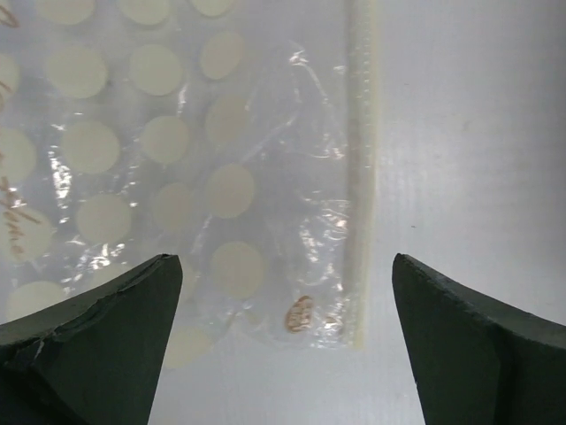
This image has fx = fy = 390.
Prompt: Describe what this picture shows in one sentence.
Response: A clear plastic bag with pale round dots lies on a plain grey surface, with two black gripper fingers visible at the bottom of the view.

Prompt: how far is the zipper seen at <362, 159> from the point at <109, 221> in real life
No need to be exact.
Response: 7in

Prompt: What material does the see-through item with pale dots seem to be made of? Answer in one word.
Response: Plastic

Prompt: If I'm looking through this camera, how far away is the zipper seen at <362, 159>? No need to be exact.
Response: 10in

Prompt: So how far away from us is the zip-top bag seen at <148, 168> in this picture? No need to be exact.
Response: 10in

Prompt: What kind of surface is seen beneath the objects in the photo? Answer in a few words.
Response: A plain, smooth grey surface

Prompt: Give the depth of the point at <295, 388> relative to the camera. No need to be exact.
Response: 11in

